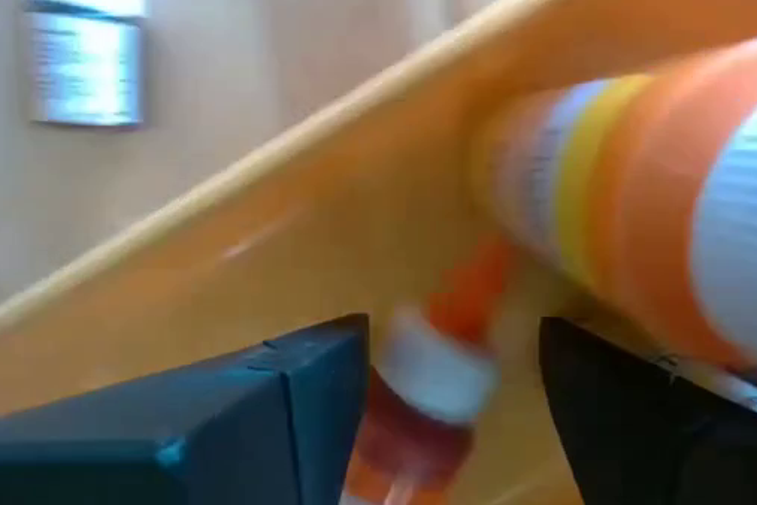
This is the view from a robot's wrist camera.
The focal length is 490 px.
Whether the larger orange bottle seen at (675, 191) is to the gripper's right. Yep.
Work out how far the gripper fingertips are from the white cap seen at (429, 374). Estimated at 1.2 centimetres.
